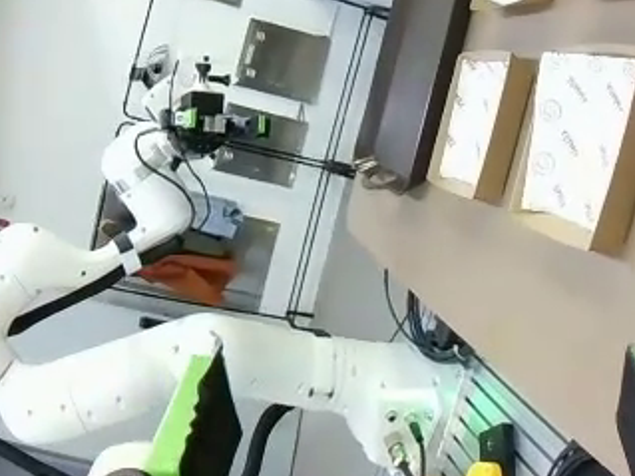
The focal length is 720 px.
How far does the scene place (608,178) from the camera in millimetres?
459

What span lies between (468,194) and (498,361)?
0.17 meters

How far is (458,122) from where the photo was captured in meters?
0.74

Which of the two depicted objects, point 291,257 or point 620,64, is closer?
point 620,64

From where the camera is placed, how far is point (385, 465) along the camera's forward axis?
102.7 centimetres

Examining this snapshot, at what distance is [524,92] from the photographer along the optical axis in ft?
2.08

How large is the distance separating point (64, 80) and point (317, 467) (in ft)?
8.60

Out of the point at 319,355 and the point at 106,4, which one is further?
the point at 106,4

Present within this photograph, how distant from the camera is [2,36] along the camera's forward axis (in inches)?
152.81

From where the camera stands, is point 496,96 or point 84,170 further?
point 84,170

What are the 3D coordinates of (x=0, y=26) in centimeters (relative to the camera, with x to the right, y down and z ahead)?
(-189.8, -118.1, 386.9)

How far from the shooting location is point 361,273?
3.85 metres

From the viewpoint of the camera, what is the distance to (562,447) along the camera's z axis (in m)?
0.71

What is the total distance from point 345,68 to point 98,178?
1628 millimetres

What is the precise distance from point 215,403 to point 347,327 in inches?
150.71

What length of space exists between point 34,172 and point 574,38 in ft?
13.10

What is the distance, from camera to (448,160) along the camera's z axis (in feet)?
2.46

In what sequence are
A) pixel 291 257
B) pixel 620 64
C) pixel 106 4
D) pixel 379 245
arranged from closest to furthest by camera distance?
1. pixel 620 64
2. pixel 379 245
3. pixel 106 4
4. pixel 291 257

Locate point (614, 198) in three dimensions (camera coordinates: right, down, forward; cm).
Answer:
(19.7, -2.4, 45.3)

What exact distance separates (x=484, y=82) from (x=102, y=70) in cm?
373.2

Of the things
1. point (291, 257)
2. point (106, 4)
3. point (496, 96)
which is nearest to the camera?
point (496, 96)

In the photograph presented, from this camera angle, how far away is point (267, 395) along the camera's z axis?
0.98 meters

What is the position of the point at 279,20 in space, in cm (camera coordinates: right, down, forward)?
(-24.4, -128.6, 418.2)
